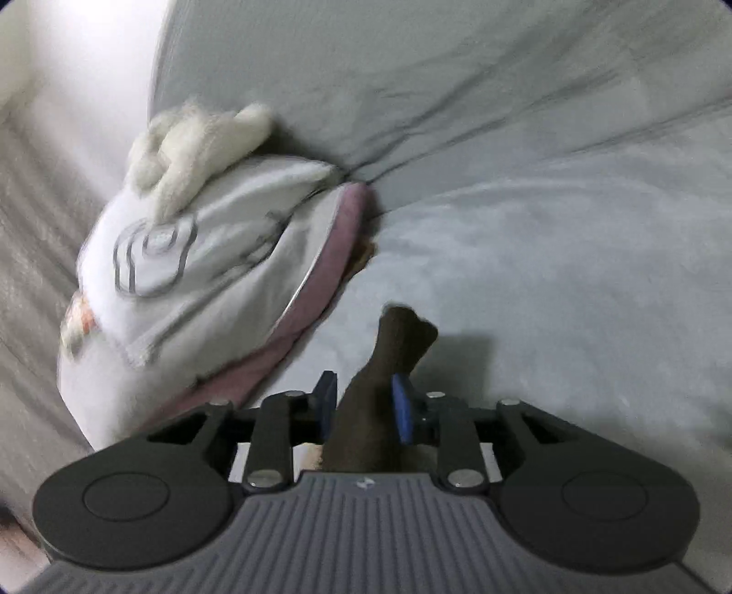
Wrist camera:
In camera coordinates, pixel (x=218, y=291) has a depth of 36.2 cm.
In camera coordinates, pixel (x=492, y=273) has a depth of 26.4 cm.
In camera coordinates, pixel (x=135, y=390) has a depth of 29.9 cm.
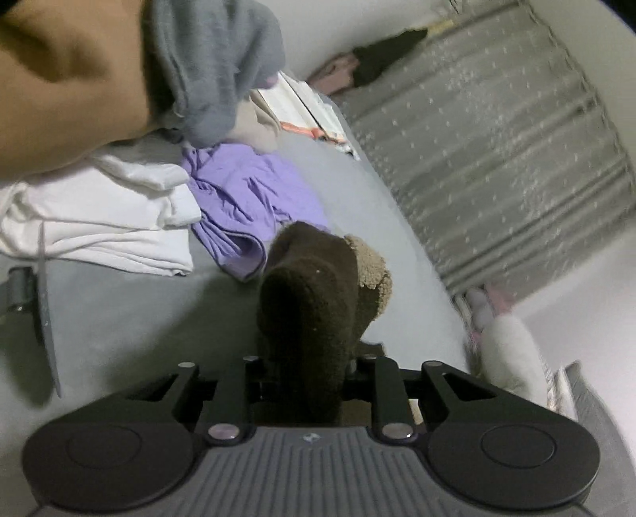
In camera coordinates, pixel (x=381, y=98) has a depth of 200.5 cm.
In camera coordinates, pixel (x=60, y=255) has a depth of 12.6 cm.
In camera coordinates, pixel (x=272, y=384) has a depth of 10.3 cm.
